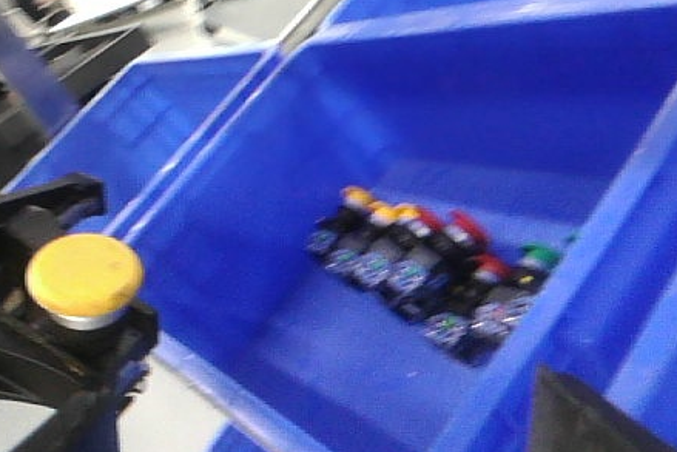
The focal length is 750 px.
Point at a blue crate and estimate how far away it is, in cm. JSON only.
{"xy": [147, 125], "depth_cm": 107.1}
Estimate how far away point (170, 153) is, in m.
1.092
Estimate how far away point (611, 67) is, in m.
0.463
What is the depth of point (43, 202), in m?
0.310
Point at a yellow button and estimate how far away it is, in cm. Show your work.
Position in the image: (85, 275)
Endpoints: (26, 275), (142, 275)
Span in pixels = 142 - 26 = 116 px
Real span: about 3.9 cm
Distance from the camera = focal length * real span / span in pixels = 750 * 3.9 / 116 = 25.2 cm
